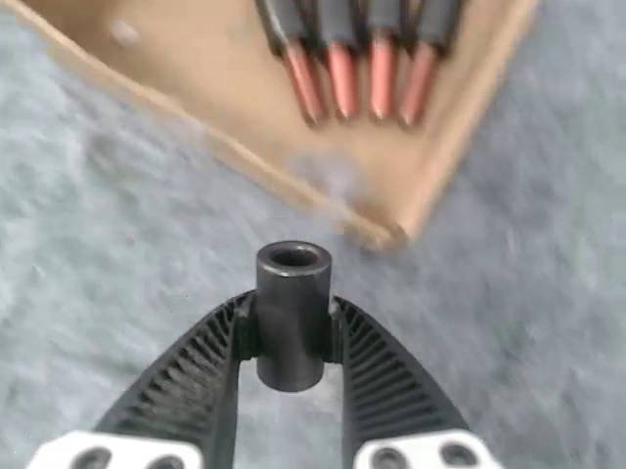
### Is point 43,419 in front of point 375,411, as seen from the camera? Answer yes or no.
No.

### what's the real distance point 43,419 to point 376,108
Approx. 19.8 centimetres.

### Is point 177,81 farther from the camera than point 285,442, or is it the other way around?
Point 177,81.

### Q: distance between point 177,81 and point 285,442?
Approx. 17.6 centimetres.

